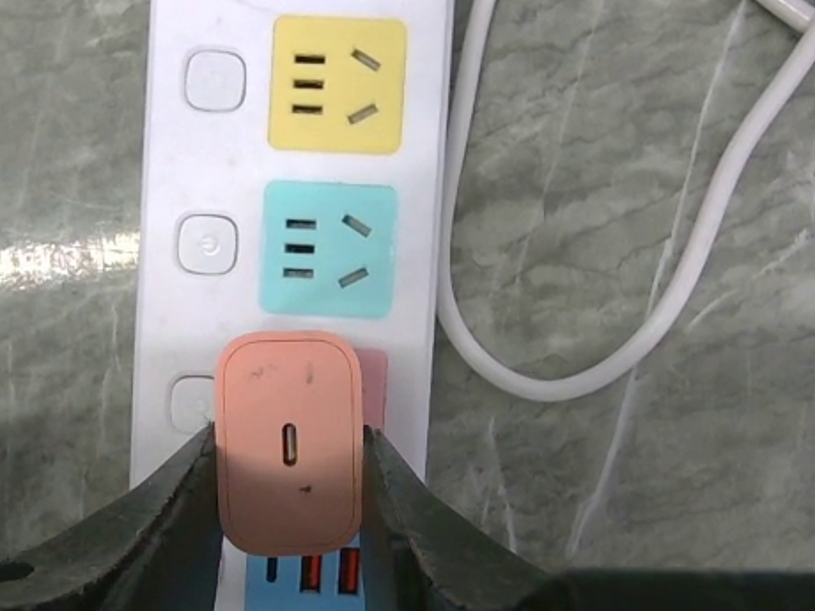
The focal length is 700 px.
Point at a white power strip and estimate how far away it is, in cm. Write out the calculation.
Pixel: (261, 84)
Opposite edges: (144, 207), (437, 220)
Size in the image = √((437 − 144)² + (220 − 207)²) = 293 px
Physical size ≈ 7.6 cm
Distance = focal length × physical size ÷ size in the image = 700 × 7.6 ÷ 293 = 18.2 cm
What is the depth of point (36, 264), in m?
0.211
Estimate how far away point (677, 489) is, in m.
0.211
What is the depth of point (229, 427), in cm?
12.9
